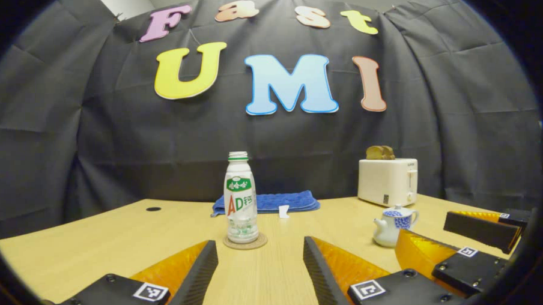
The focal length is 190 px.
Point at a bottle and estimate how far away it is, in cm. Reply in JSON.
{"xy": [240, 197], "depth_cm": 35.1}
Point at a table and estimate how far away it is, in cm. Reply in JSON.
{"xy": [256, 293], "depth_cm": 20.0}
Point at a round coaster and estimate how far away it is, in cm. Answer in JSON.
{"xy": [259, 243], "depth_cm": 36.2}
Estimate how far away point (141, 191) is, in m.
0.74
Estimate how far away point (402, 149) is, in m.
0.68
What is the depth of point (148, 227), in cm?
44.4
